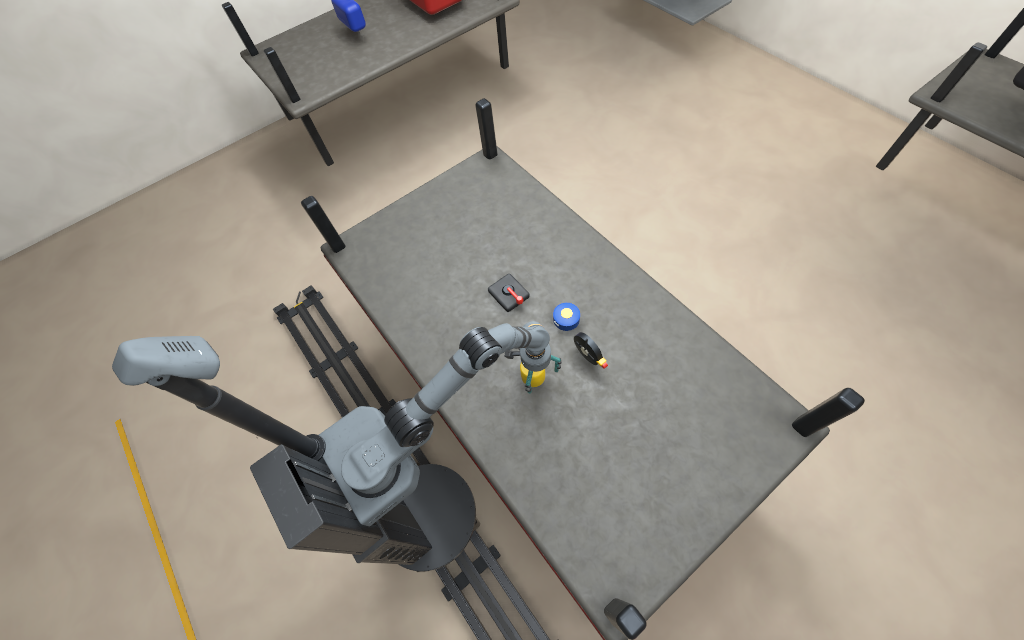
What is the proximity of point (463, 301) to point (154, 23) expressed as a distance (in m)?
2.949

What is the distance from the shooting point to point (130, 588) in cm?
218.9

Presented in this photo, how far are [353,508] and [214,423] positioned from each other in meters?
1.786

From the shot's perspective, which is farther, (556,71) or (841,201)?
(556,71)

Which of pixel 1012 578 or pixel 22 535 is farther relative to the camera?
pixel 22 535

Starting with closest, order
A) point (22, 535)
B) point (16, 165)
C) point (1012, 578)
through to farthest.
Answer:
1. point (1012, 578)
2. point (22, 535)
3. point (16, 165)

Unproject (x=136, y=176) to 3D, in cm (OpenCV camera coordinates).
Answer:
(-281.0, -107.4, 343.9)

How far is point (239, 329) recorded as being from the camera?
2845 millimetres

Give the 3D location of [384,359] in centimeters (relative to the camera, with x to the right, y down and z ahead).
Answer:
(-74.2, 23.0, 267.3)

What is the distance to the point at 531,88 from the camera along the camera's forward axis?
3759 millimetres

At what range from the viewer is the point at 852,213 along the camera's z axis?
2.928 meters

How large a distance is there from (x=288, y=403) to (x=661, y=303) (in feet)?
6.801

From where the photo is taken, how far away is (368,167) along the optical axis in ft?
11.328

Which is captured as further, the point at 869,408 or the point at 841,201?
the point at 841,201

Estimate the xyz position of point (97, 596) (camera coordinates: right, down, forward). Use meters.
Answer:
(-1.969, 1.314, 2.183)

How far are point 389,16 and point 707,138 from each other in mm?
2316

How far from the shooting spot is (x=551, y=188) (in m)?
3.217

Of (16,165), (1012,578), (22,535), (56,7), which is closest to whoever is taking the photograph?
(1012,578)

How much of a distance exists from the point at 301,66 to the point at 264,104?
1215 millimetres

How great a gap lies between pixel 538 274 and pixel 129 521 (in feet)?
7.961

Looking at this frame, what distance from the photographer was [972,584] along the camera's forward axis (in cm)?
195.9

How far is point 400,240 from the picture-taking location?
80.82 inches

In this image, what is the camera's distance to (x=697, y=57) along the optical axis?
3795 millimetres
